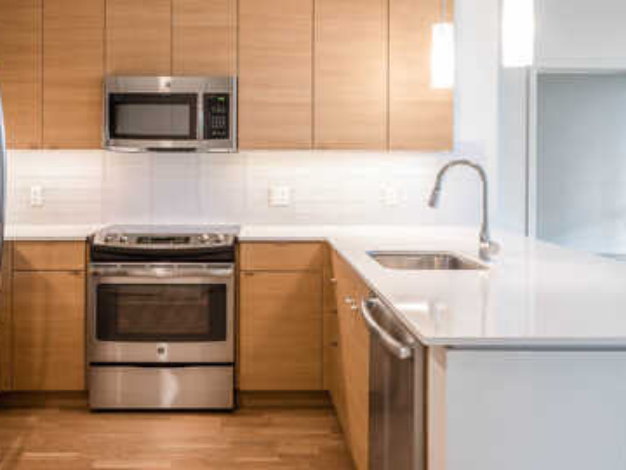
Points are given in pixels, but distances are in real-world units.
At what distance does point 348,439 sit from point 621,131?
23.2 ft

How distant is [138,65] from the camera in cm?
389

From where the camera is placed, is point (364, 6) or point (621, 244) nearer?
point (364, 6)

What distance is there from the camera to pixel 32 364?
358 centimetres

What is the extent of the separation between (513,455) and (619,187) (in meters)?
8.07

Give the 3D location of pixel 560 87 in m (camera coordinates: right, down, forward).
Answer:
(2.98, -1.77, 8.76)

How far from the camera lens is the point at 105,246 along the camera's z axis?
351 cm

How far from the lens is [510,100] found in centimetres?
535

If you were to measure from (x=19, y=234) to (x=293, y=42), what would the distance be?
1793mm

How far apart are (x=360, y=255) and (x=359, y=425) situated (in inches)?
25.6

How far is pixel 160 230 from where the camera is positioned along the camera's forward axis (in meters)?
3.94

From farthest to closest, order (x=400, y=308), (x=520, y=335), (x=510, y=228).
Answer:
(x=510, y=228) → (x=400, y=308) → (x=520, y=335)

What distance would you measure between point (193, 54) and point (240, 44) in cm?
27

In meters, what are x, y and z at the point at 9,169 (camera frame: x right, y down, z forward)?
(-1.77, -0.38, 4.06)

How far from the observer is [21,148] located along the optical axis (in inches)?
152

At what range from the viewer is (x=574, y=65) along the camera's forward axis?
545 centimetres

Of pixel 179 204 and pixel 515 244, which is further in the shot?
pixel 179 204

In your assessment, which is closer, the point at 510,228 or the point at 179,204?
the point at 179,204

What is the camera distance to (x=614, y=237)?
344 inches

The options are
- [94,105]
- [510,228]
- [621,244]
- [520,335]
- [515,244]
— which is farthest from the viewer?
[621,244]

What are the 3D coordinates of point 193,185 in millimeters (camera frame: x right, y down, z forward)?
(-710, -294, 4197)

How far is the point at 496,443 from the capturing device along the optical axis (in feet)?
4.86

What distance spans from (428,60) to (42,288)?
241 cm
